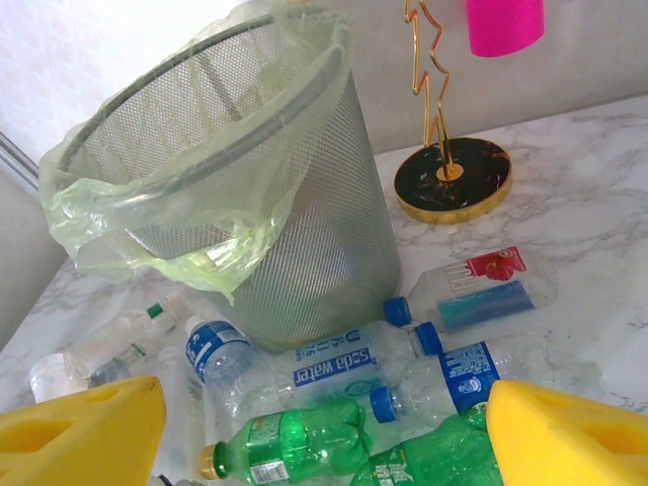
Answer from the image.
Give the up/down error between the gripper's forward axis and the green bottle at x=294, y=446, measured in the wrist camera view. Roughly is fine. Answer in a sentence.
According to the wrist camera, the green bottle at x=294, y=446 sits relative to the claw's center line at 22cm down.

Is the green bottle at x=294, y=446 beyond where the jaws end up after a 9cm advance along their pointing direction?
yes

